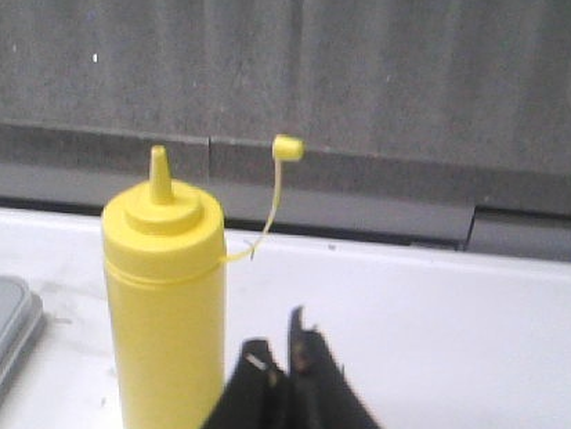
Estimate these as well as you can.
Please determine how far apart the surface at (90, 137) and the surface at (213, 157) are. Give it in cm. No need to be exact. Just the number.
10
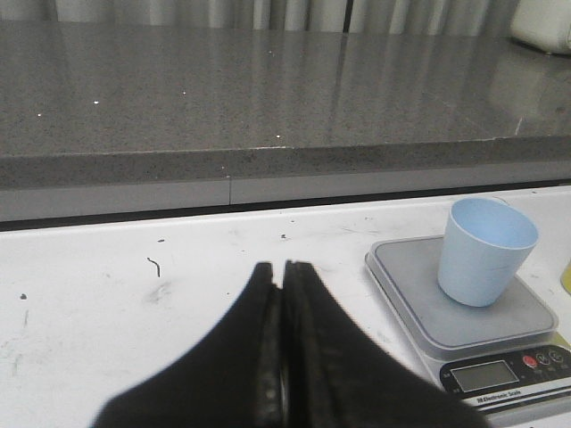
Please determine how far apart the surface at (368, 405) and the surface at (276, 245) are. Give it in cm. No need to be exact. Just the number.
47
